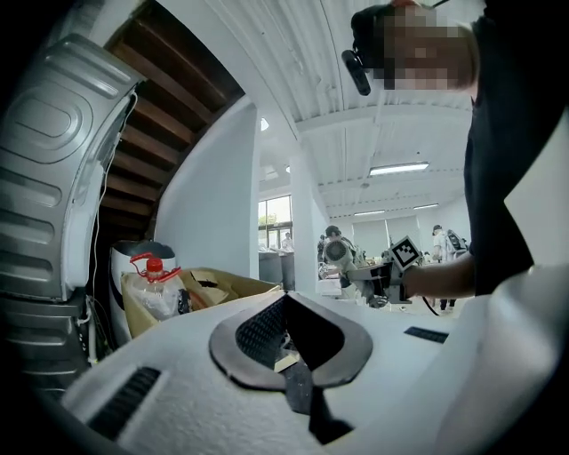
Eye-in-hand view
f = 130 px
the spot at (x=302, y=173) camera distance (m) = 1.68
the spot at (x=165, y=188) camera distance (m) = 1.25
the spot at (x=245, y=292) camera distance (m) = 0.71
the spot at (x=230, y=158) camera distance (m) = 1.01
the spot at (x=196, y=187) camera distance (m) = 1.17
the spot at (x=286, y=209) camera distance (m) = 4.75
